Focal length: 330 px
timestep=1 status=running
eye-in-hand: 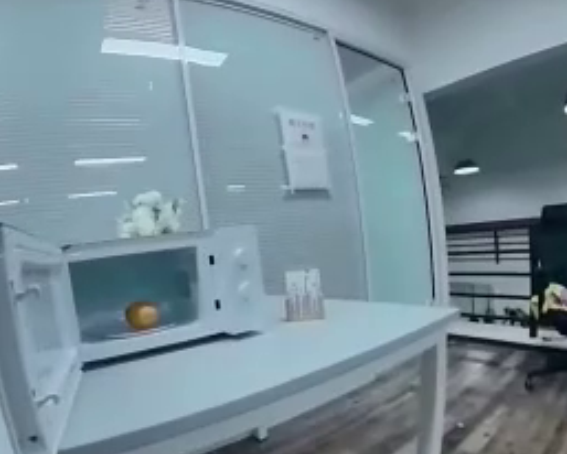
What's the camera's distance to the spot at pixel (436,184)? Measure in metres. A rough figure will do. Its depth is about 2.8 m.
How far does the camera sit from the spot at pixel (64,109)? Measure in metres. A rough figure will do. Estimated at 1.2 m.
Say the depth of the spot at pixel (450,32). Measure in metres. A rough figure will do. Depth: 2.6 m.
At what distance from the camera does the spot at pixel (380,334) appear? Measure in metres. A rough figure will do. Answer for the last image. 0.7 m from the camera.
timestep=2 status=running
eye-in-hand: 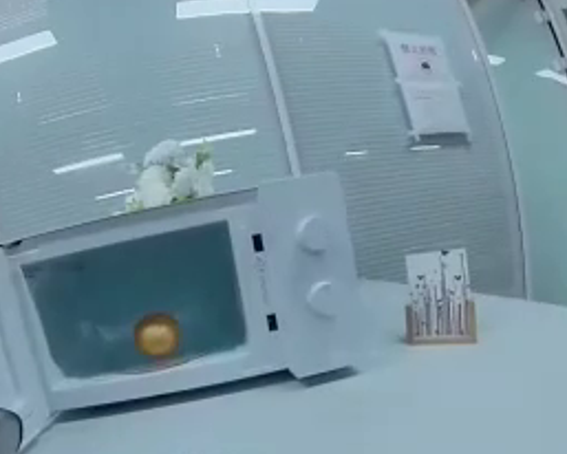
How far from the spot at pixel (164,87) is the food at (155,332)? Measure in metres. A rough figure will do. ~1.0 m
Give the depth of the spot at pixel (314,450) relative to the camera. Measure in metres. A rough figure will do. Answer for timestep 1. 1.3 m from the camera.
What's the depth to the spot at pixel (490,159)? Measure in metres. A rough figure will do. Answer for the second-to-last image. Maybe 3.7 m.
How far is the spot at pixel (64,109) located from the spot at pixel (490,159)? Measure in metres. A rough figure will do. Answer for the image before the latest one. 4.1 m or so.
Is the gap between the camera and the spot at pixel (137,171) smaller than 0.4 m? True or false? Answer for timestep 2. False.
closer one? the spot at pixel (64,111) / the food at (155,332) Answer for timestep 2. The food at (155,332) is closer.
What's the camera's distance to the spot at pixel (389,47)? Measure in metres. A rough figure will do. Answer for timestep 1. 2.7 m from the camera.
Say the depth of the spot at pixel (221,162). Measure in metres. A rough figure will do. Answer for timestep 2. That's 1.1 m.
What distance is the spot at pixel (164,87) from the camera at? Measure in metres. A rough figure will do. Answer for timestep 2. I'd estimate 1.1 m.
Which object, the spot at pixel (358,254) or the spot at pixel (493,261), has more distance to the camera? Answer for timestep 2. The spot at pixel (493,261) is further.
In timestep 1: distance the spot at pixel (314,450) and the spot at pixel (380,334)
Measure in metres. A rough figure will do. About 1.1 m, straight-line.
